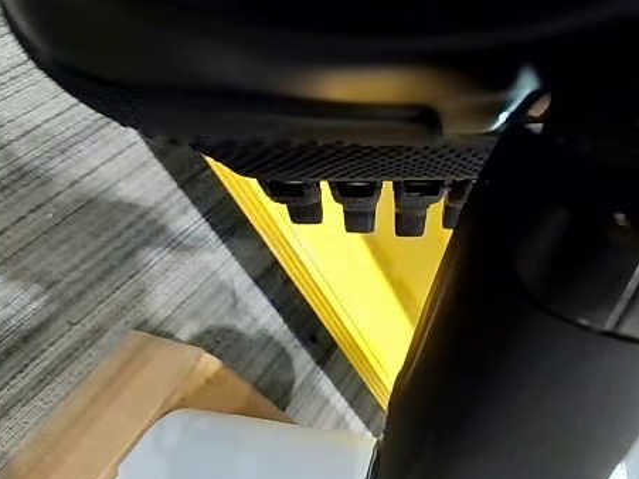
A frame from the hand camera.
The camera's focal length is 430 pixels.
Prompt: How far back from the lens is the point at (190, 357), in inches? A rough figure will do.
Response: The camera is 17 inches from the point at (190, 357).

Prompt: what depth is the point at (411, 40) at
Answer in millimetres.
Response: I'd estimate 49 millimetres.

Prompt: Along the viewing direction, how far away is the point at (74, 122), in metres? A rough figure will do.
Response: It's roughly 0.52 metres from the lens.

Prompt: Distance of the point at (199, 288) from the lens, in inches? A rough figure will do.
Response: Estimated at 23 inches.

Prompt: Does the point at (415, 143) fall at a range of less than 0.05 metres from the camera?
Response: no

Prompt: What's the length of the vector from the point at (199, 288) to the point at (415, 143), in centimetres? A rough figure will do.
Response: 56 centimetres or so.

